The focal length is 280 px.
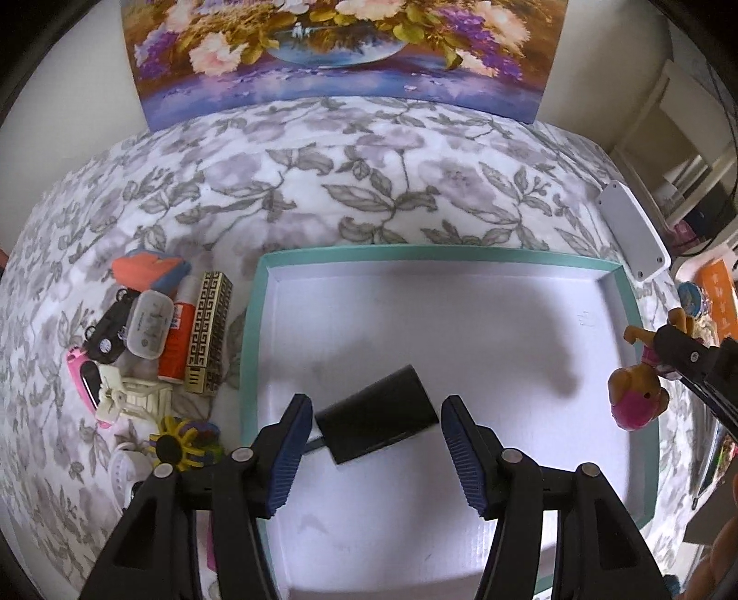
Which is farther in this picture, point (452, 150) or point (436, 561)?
point (452, 150)

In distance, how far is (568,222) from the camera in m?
0.23

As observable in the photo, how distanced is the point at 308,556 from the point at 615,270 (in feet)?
1.06

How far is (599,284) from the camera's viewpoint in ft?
0.66

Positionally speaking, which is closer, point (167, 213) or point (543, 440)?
point (543, 440)

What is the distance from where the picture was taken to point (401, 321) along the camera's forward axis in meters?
0.18

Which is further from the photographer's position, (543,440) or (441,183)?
(441,183)

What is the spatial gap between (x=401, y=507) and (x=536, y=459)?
0.09m

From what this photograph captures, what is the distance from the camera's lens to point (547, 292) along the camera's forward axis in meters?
0.19

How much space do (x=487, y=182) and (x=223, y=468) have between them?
28.6 centimetres

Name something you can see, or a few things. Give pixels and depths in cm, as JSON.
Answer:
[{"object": "yellow sunflower ornament", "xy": [177, 445], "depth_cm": 11.0}, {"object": "floral cloth", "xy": [378, 184], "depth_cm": 21.9}]

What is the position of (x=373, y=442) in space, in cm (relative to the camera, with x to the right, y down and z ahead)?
(0.0, 5.1, 11.6)

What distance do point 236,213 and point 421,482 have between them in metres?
0.24

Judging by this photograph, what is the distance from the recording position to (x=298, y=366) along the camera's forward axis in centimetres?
16.6

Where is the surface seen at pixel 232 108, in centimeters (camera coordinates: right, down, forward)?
(-19.6, -30.1, 27.2)

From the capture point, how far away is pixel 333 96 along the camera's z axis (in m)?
0.28

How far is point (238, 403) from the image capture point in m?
0.16

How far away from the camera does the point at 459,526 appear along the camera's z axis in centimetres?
13.6
